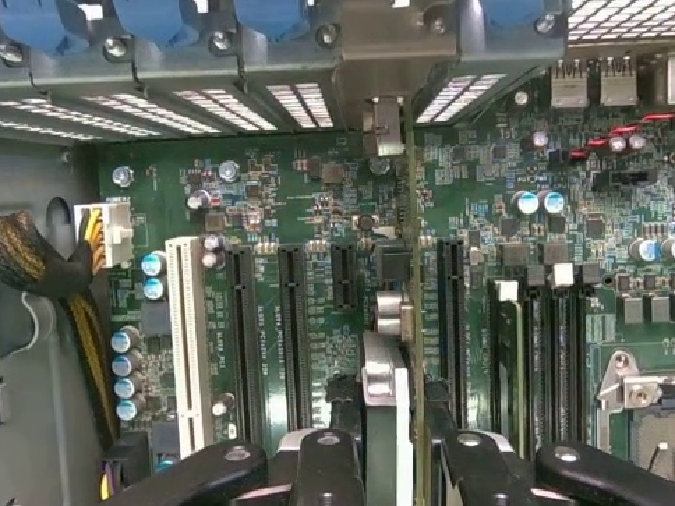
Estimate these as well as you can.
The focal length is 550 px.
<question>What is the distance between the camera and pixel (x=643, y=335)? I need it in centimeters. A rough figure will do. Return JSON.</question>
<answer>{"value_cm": 21}</answer>
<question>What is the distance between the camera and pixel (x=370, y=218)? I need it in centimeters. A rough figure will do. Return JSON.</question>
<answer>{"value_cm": 21}</answer>
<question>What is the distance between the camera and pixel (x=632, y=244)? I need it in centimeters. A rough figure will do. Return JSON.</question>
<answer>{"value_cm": 21}</answer>
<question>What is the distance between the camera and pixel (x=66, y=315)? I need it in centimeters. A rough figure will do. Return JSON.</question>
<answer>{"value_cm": 20}</answer>
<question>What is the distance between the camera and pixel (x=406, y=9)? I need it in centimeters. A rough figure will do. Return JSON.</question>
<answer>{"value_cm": 10}</answer>
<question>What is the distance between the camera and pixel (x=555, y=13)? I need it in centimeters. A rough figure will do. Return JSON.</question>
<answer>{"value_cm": 10}</answer>
